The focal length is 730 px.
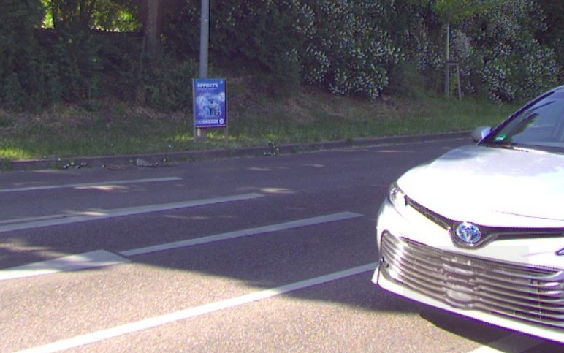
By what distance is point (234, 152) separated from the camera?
13.0 meters

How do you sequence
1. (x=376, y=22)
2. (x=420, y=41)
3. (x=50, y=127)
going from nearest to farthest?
1. (x=50, y=127)
2. (x=376, y=22)
3. (x=420, y=41)

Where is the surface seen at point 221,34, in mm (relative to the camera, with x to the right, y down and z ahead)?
(-1576, -3569, 18766)

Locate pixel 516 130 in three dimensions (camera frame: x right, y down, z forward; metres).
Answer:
(1.71, -0.34, 5.50)

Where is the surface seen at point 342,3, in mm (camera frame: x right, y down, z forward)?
(1780, -4871, 21055)

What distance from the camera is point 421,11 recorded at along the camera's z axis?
974 inches

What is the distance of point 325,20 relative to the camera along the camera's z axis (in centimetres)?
2041

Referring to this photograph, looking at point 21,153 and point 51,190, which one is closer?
point 51,190

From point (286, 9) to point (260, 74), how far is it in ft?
7.00

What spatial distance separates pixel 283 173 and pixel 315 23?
1110 centimetres

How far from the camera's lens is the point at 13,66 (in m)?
14.2

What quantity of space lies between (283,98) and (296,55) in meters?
1.11

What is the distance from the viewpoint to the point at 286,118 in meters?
17.3

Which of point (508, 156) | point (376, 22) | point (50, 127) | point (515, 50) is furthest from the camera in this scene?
point (515, 50)

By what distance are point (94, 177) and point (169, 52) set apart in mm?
9177

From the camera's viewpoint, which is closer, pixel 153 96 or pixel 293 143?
pixel 293 143

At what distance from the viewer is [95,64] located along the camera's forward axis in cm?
1515

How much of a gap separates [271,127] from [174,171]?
5.10 meters

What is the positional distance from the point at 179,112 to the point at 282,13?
18.2 ft

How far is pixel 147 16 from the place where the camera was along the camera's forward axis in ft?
52.9

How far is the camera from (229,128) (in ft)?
44.5

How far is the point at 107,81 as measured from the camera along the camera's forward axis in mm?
16111

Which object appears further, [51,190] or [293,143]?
[293,143]
